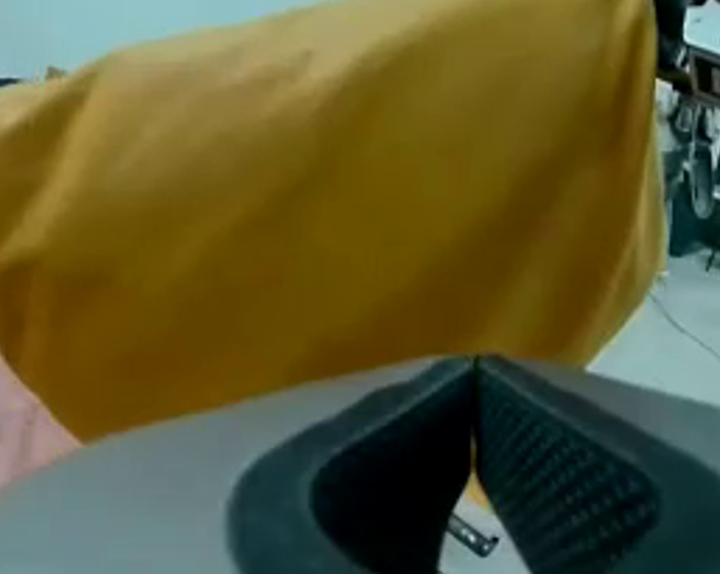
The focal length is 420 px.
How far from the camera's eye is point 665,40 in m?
0.229

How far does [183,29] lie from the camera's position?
1776mm

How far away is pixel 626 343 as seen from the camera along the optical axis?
5.626ft

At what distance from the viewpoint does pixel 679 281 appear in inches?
91.03

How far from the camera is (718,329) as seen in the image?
5.990 feet
